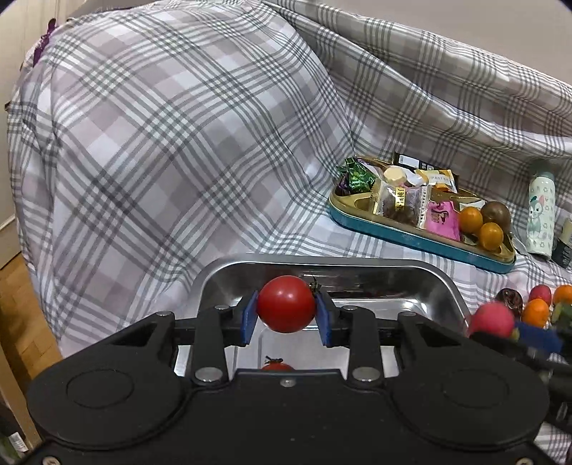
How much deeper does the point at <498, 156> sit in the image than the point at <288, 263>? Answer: 5.9 in
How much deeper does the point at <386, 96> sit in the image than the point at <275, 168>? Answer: 3.0 in
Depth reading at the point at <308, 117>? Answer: 15.2 in
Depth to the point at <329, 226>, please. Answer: 13.9 in
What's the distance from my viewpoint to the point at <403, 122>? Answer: 17.3 in
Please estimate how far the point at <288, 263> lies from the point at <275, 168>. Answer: 5.6 in
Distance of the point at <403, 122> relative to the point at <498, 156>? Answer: 8.6 in
